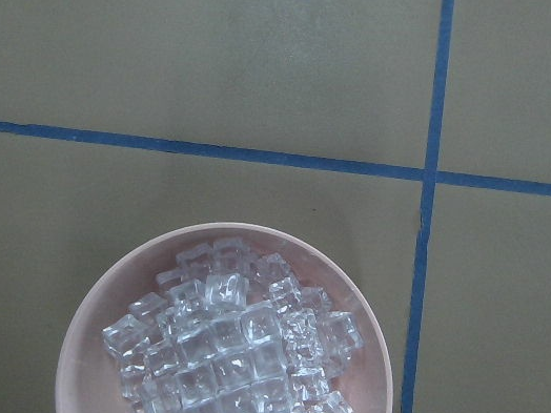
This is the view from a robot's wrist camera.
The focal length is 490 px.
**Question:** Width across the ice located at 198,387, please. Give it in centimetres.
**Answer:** 2.6cm

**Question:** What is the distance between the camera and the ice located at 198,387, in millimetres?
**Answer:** 332mm

